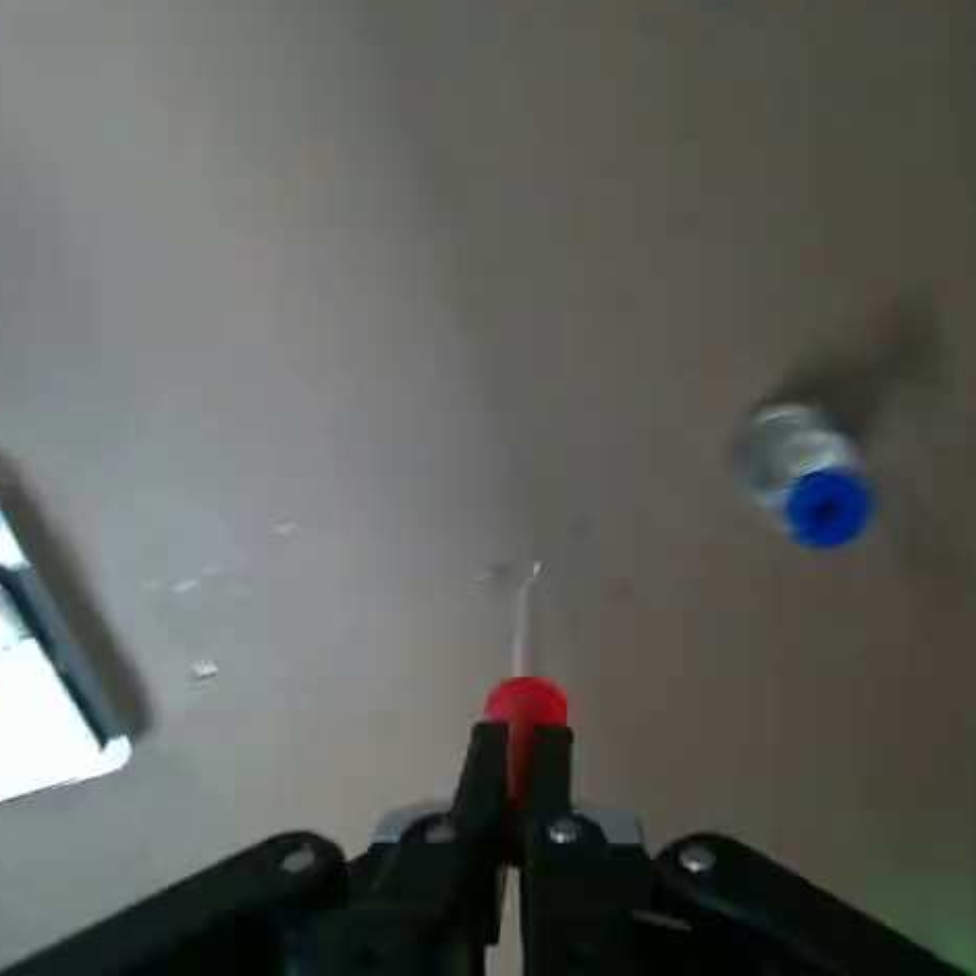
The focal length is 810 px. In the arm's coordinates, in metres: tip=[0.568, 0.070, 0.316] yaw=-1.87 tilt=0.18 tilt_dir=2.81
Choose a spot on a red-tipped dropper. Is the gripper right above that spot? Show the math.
Red-tipped dropper: pixel (524, 698)
Where the gripper would land: (558, 416)
Gap right in the picture ≈ 0.000 m
Gap up in the picture ≈ 0.008 m, ignoring height (the point only appears below the landing spot because of the viewpoint)
Picture right, in the arm's axes = (cos(yaw), sin(yaw)) = (cos(-1.87), sin(-1.87)) = (-0.295, -0.956)
Picture up, in the arm's axes = (-sin(yaw), cos(yaw)) = (0.956, -0.295)
Move = gap right · picture right + gap up · picture up = 0.000 · (-0.295, -0.956) + 0.008 · (0.956, -0.295) = (0.008, -0.002) m
Goal = tip + move = (0.568, 0.070) + (0.008, -0.002) = (0.576, 0.068) m
Distance to move = √(0.008² + (-0.002)²) = 0.008 m
Lined up (within 0.02 m)? 0.008 < 0.02, so yes
